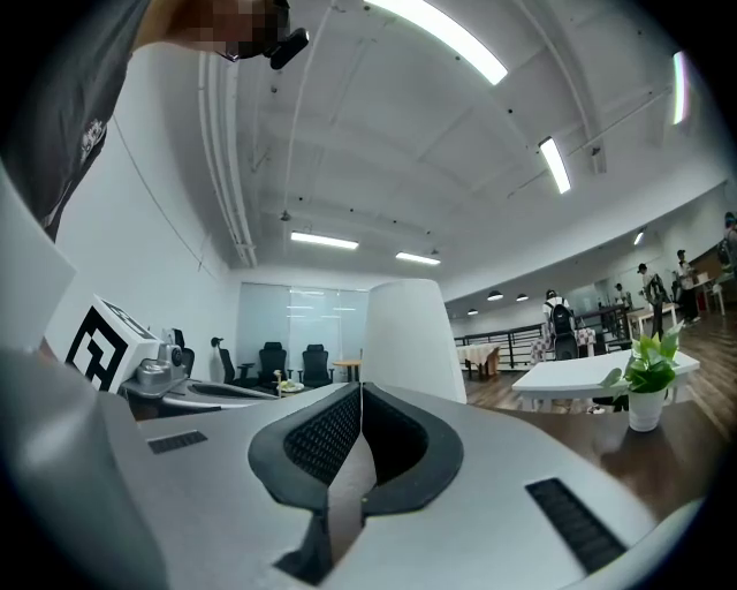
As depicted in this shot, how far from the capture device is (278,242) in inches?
141.53

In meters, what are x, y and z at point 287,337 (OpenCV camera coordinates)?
(-1.592, 0.850, 3.262)

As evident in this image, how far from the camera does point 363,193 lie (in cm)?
291.7

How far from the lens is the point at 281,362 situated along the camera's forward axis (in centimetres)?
291.8

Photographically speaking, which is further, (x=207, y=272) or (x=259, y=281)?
(x=259, y=281)

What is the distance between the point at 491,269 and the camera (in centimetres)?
368.5

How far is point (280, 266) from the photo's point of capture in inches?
138.98

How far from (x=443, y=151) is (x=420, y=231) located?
2144mm

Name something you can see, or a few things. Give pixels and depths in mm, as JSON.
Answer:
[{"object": "shade", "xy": [413, 340], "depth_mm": 202}]

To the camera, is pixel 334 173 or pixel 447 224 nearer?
pixel 334 173

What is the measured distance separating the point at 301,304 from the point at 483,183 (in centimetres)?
430.3

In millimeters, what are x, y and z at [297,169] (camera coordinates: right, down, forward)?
(-1098, -1983, 2314)

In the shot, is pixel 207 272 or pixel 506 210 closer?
pixel 207 272

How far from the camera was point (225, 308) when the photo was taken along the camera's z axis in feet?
9.353

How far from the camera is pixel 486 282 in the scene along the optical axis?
12.476 feet

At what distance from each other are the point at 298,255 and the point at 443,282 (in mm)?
4075

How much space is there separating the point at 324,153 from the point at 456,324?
5.961 meters

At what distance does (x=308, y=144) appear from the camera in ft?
6.325
